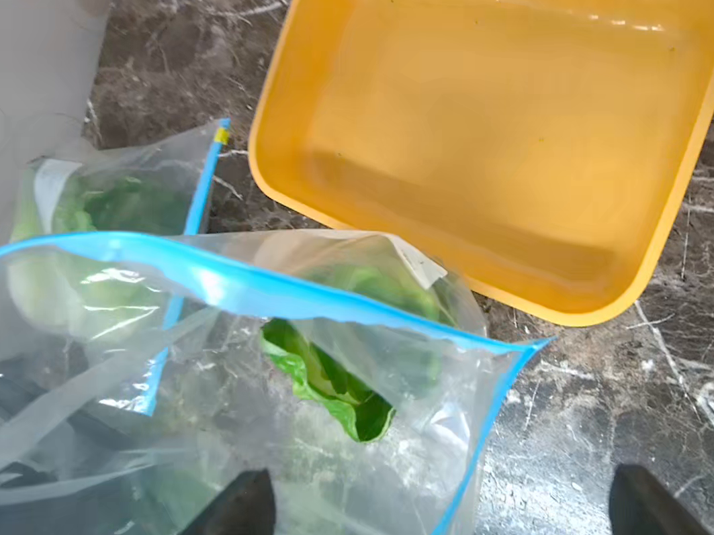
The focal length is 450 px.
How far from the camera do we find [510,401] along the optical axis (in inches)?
14.45

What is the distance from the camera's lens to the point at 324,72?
1.501 feet

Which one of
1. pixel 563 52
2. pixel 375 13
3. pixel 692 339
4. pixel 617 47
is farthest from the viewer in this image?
pixel 375 13

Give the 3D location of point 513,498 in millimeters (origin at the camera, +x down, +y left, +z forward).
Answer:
(176, -130, 364)

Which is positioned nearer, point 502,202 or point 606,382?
point 606,382

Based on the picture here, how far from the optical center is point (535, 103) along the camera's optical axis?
14.05 inches

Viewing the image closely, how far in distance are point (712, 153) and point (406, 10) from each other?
0.299 m

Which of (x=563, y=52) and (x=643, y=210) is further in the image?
(x=563, y=52)

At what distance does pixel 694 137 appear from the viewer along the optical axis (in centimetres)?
24.1

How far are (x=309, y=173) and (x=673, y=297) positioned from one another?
343mm

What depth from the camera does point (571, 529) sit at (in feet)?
1.113

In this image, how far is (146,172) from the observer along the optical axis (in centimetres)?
48.1

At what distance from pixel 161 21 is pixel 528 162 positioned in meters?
0.515

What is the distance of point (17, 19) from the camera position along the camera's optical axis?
0.664 metres

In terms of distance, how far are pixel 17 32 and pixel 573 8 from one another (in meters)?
0.706

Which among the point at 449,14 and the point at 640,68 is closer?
the point at 640,68

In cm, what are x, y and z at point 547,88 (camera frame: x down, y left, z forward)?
(-14.2, -16.2, 35.2)

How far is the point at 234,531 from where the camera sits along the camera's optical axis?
0.088 meters

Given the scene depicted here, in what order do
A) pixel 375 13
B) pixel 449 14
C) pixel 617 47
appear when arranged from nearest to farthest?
pixel 617 47
pixel 449 14
pixel 375 13

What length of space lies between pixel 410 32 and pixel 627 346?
32.8 centimetres

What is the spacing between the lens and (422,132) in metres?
0.412

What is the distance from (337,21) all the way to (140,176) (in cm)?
24.0

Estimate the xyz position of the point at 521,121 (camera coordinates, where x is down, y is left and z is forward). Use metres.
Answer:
(-0.118, -0.143, 0.364)
